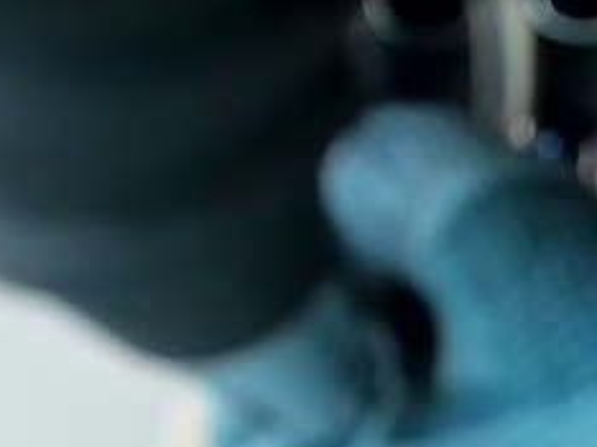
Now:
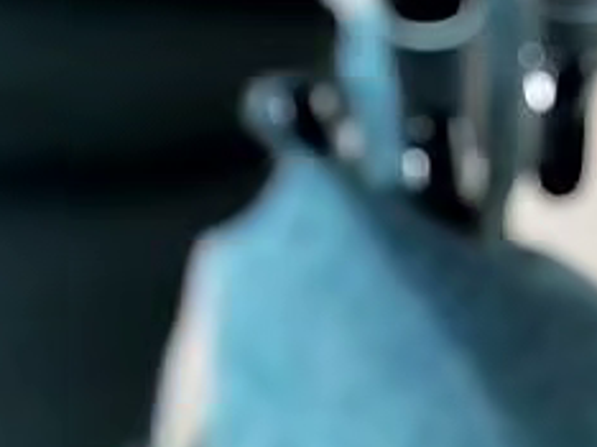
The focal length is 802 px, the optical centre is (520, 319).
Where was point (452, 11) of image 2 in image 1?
on the gripper
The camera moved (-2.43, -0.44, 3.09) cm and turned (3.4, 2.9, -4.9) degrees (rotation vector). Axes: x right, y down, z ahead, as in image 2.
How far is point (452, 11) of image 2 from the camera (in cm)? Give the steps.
In image 1: it moves with the camera, so can't triangulate
Depth ~ 9.7 cm
